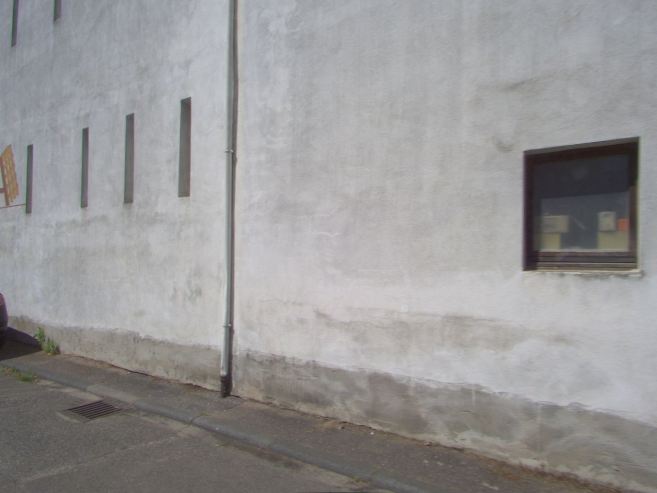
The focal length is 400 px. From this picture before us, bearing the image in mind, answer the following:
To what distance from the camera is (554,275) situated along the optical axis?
2928 millimetres

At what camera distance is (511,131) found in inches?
124

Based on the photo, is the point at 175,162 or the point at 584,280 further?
the point at 175,162

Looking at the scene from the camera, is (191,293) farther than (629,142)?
Yes

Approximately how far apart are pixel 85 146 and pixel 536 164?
671 cm

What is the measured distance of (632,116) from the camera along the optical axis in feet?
8.90

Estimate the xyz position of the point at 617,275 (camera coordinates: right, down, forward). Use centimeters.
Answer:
(201, 19, 273)

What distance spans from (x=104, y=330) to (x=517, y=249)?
5.85 metres

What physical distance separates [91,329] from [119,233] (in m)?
1.57

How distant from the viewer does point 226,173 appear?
483 cm

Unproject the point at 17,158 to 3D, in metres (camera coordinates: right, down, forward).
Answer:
(-6.04, -1.64, 8.06)

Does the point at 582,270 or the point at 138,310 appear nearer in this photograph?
the point at 582,270

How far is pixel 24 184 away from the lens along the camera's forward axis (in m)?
7.88

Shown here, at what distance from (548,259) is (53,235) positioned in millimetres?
7619

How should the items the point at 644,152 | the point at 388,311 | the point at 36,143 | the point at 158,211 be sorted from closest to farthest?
the point at 644,152
the point at 388,311
the point at 158,211
the point at 36,143

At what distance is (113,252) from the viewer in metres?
6.11

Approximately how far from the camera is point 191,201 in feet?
17.1

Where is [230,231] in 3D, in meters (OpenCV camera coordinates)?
(-1.13, -0.17, 4.72)

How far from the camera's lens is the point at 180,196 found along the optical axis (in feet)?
17.5

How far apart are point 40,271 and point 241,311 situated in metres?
4.97

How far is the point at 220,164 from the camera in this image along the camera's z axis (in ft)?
16.2

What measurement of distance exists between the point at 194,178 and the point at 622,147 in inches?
176

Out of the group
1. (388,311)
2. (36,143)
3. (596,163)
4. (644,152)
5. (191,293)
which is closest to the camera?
(644,152)
